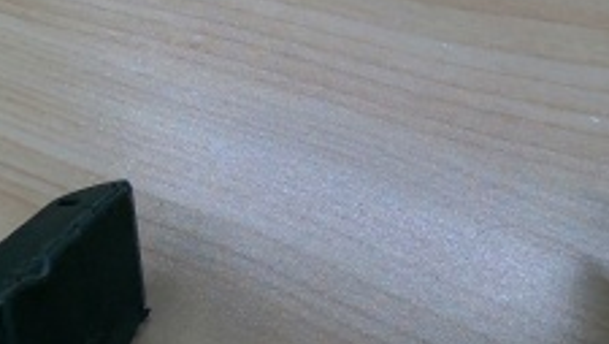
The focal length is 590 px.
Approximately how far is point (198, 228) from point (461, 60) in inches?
2.50

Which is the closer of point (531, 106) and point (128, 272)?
point (128, 272)

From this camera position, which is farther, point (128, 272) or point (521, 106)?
point (521, 106)

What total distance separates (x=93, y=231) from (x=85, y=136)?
46 mm

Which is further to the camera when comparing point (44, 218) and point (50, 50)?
point (50, 50)

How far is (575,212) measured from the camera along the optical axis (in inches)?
4.12

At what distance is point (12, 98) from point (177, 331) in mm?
62

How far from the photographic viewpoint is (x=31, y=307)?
6.4 centimetres

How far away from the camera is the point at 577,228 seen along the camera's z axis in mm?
103

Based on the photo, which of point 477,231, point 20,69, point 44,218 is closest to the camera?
point 44,218

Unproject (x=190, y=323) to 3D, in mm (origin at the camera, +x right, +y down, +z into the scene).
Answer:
(-19, 26, 99)

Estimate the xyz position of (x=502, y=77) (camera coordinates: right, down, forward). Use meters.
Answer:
(0.041, -0.019, 0.120)

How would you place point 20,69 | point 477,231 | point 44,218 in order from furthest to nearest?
point 20,69
point 477,231
point 44,218

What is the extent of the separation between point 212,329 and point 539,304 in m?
0.055

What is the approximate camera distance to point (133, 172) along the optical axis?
4.48 inches

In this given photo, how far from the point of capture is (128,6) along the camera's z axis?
0.440 feet

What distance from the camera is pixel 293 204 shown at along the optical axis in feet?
0.356

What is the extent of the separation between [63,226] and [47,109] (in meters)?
0.055

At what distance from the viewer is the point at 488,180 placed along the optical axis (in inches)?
4.27

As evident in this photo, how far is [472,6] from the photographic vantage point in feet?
0.424

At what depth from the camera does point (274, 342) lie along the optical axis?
9.7 centimetres

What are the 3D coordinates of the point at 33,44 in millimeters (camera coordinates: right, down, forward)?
(-58, -27, 130)

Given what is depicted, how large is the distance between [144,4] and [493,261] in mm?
93
